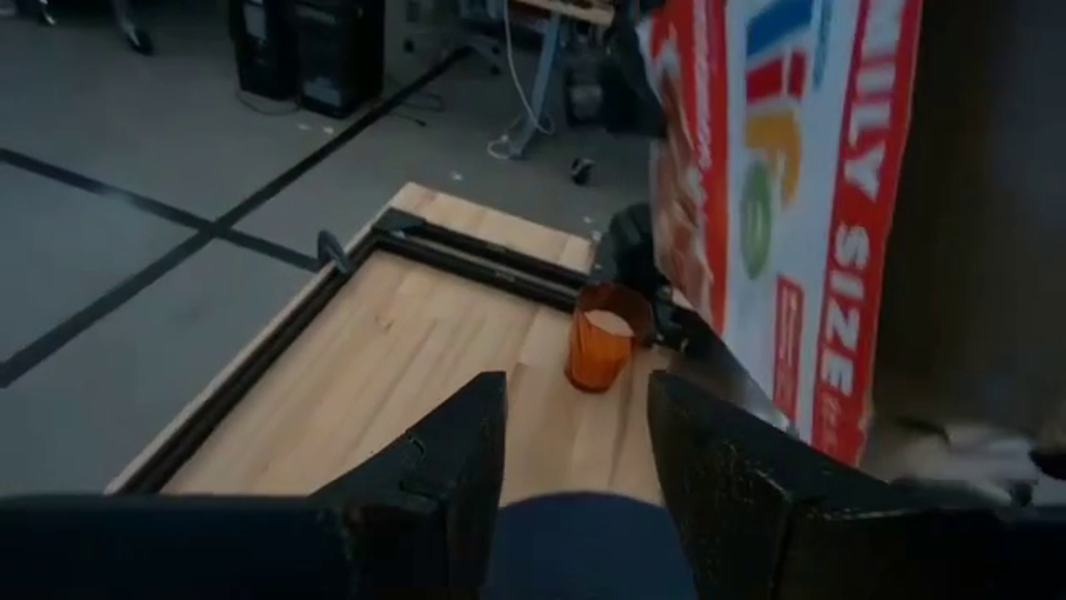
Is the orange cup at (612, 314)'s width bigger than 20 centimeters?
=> No
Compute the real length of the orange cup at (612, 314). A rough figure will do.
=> 13 centimeters
